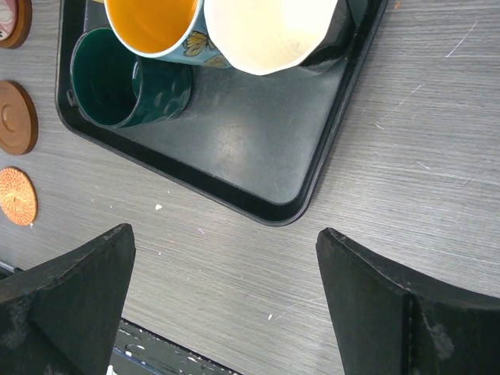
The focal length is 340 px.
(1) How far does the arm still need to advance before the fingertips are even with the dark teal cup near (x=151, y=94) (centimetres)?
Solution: 17.8 cm
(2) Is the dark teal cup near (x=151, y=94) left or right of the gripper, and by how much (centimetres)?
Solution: left by 6.8 cm
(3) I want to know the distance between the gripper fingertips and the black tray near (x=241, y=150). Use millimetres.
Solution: 208 mm
